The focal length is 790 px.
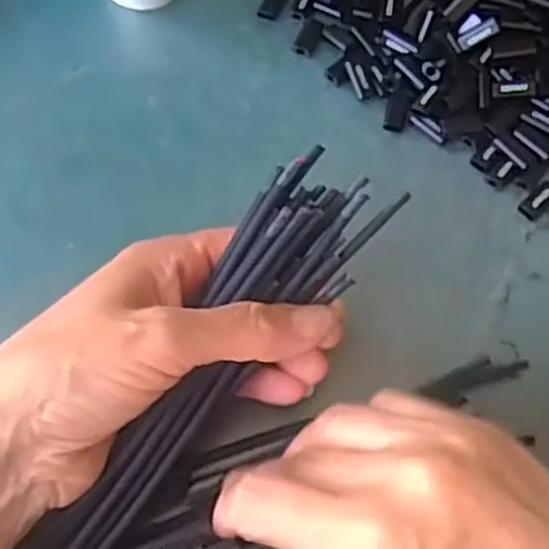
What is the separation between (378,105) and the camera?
373 mm

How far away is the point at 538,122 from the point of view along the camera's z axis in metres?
0.360

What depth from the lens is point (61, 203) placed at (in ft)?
1.158

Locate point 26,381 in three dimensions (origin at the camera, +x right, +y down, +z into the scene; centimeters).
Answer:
(-7.6, 3.3, 24.3)

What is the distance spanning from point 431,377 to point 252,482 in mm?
112

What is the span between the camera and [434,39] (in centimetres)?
37.0

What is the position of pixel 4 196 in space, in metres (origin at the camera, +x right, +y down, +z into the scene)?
(-0.120, -0.035, 0.351)

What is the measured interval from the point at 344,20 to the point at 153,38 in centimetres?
9.4

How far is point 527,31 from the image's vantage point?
0.365 m

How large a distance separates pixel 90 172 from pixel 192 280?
4.19 inches

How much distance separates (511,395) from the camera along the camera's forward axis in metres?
0.327

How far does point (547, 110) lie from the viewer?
1.185ft

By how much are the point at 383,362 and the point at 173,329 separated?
11.2 centimetres

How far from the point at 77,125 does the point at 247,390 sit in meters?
0.150

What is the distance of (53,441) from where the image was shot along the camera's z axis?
245 millimetres

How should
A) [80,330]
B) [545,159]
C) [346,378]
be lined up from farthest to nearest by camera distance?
1. [545,159]
2. [346,378]
3. [80,330]

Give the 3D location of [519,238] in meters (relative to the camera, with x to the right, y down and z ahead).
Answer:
(0.109, -0.016, 0.354)

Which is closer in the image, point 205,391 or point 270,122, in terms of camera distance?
point 205,391

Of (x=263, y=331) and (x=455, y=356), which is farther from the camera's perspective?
(x=455, y=356)

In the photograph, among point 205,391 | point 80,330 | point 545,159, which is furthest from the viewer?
point 545,159

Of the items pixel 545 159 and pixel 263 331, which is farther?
pixel 545 159

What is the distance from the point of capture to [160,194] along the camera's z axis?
0.358 meters

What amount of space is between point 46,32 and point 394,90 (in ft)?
0.567
